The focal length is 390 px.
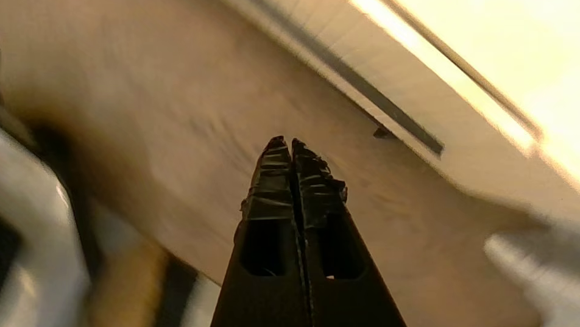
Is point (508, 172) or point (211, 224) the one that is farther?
point (211, 224)

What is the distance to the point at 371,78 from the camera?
504 millimetres

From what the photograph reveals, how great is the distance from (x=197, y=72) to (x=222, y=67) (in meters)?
0.052

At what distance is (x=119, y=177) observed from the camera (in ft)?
2.496

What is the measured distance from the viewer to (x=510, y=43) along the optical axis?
0.403 metres

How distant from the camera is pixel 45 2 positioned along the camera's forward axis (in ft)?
2.430

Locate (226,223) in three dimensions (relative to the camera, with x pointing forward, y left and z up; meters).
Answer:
(0.792, 0.131, -0.123)

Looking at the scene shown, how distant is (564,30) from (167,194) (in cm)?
66.1

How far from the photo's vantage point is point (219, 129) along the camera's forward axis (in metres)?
0.789

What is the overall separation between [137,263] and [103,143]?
249mm

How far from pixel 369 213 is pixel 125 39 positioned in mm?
608

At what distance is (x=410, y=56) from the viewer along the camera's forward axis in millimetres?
398

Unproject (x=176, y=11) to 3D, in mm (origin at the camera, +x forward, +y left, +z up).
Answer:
(776, 228, 302)

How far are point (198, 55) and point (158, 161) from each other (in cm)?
22.9

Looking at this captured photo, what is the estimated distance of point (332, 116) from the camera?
82.0cm

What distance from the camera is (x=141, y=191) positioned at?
768 mm

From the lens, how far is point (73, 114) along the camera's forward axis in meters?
0.749

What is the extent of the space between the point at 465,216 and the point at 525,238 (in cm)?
12.1

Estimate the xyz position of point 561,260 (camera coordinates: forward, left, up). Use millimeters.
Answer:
(748, -488, -177)

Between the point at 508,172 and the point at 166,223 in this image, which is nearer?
the point at 508,172

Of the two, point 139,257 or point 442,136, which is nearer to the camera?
point 442,136
